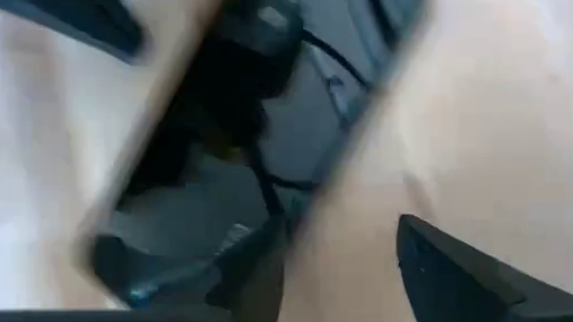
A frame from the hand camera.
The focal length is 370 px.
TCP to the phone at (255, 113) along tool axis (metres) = 0.04
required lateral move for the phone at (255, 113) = left
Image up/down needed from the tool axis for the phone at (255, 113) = up
